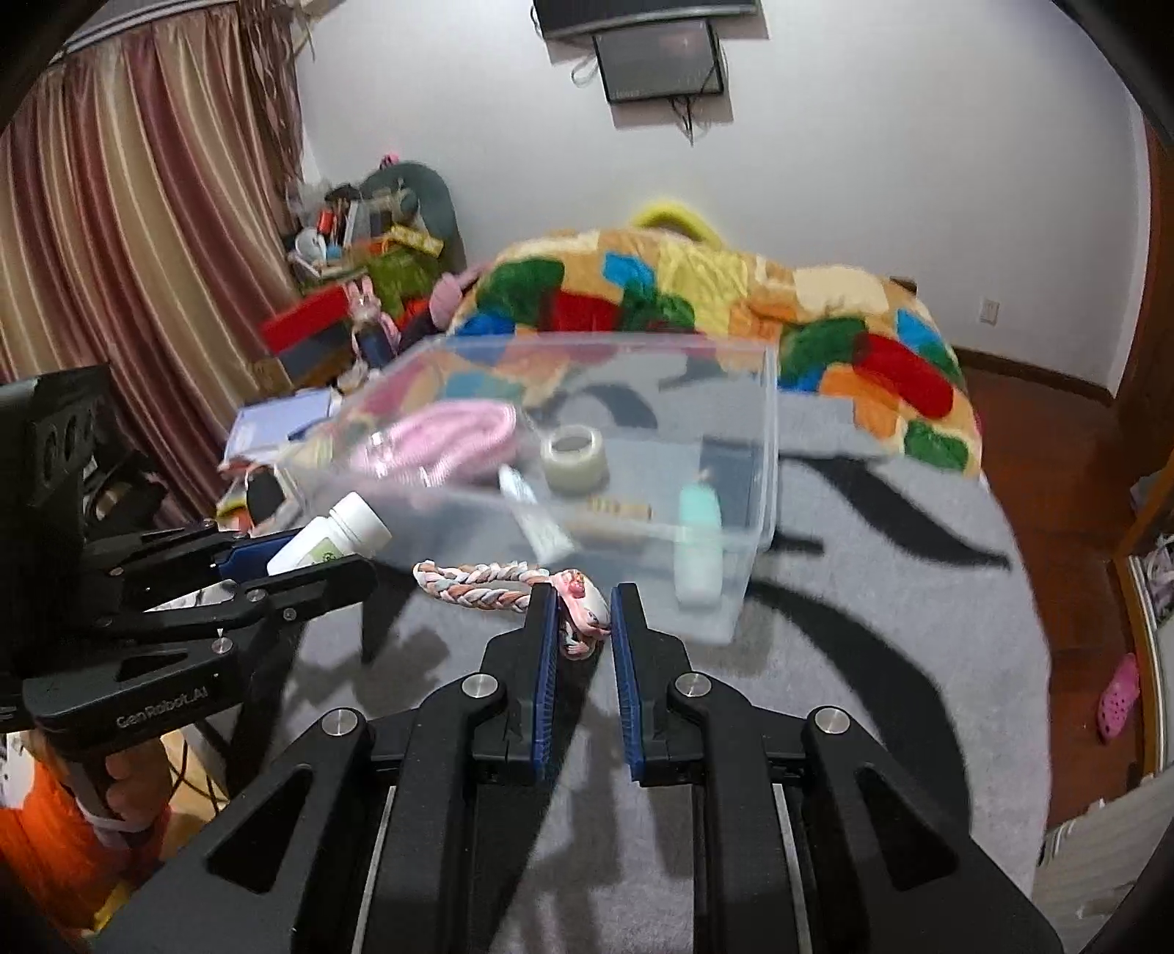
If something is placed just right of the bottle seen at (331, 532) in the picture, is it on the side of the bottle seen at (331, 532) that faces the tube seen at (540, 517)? yes
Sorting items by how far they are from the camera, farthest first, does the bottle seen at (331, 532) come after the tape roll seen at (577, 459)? yes
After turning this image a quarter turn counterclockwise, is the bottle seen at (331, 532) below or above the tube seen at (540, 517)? below
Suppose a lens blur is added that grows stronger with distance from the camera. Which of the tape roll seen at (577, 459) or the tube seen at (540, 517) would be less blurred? the tube
